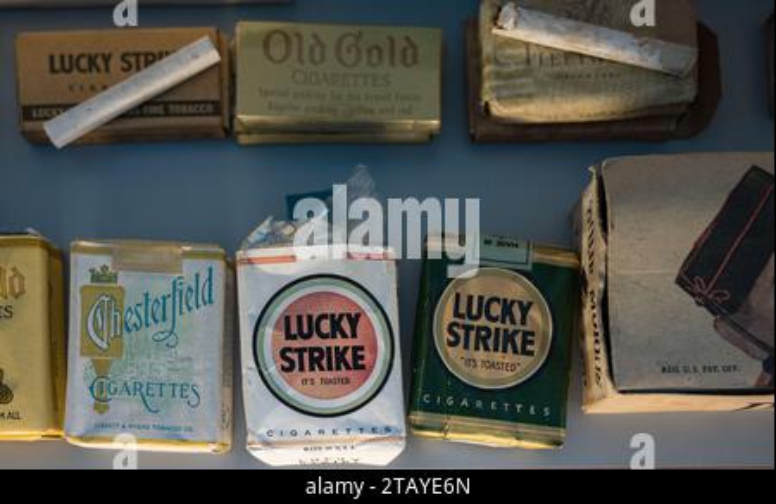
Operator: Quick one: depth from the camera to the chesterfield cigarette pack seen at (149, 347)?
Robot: That's 51.1 centimetres.
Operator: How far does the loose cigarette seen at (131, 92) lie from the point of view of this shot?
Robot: 53.8 centimetres or so.
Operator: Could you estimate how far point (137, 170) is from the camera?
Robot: I'd say 55.8 centimetres.
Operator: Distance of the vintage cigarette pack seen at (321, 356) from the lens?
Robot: The camera is 50.8 centimetres from the vintage cigarette pack seen at (321, 356).
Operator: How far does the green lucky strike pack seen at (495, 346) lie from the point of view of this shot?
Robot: 51.6 centimetres from the camera.
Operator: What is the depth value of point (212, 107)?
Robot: Approximately 54.2 centimetres.
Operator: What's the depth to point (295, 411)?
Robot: Close to 50.4 centimetres.
